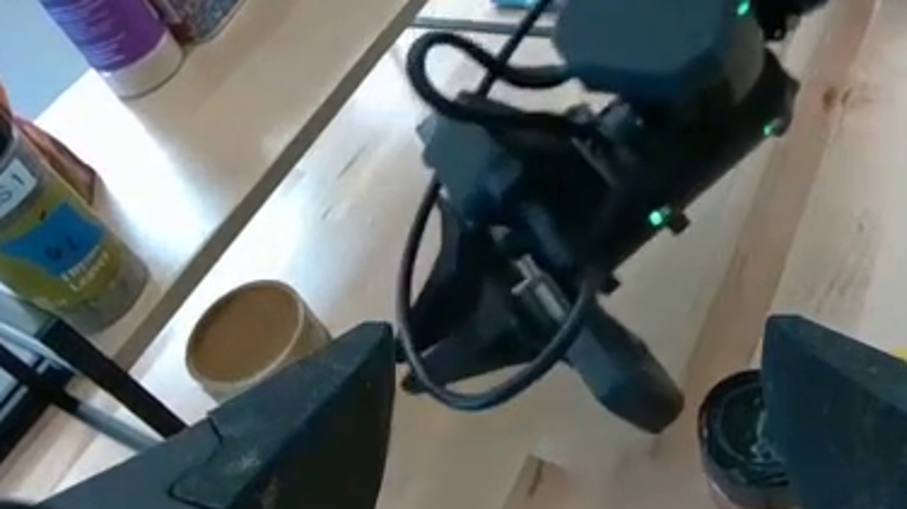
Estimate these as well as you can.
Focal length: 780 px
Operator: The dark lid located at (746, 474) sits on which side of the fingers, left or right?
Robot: right
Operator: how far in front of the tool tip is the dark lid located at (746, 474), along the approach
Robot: approx. 4.7 in
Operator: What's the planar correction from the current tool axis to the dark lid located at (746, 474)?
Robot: right by 2.9 in, down by 4.5 in
